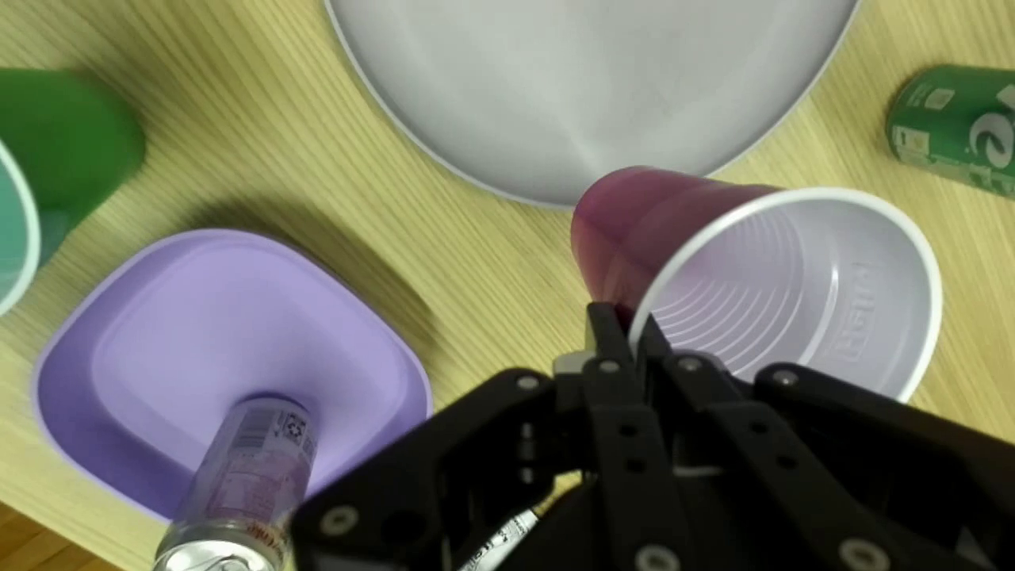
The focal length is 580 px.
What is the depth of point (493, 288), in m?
0.342
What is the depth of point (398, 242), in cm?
32.3
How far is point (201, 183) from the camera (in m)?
0.296
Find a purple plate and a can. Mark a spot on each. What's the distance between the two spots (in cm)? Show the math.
Purple plate: at (220, 322), depth ~ 32.4 cm
Can: at (949, 128), depth ~ 28.6 cm
Gap across the image ~ 39.2 cm
Depth gap = 32.4 - 28.6 = 3.8 cm
Distance = sqrt(gap across the image**2 + depth gap**2) = sqrt(39.2**2 + 3.8**2) = 39.4 cm
